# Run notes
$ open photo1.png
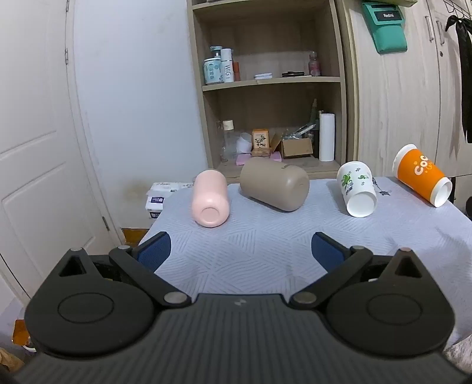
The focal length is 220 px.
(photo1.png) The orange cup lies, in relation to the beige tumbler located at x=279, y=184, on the right side of it in the image.
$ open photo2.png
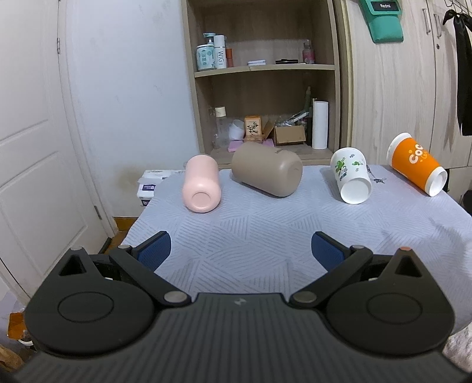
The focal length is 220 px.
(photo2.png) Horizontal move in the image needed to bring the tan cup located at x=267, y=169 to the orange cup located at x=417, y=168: right.
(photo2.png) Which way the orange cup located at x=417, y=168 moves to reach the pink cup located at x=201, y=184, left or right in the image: left.
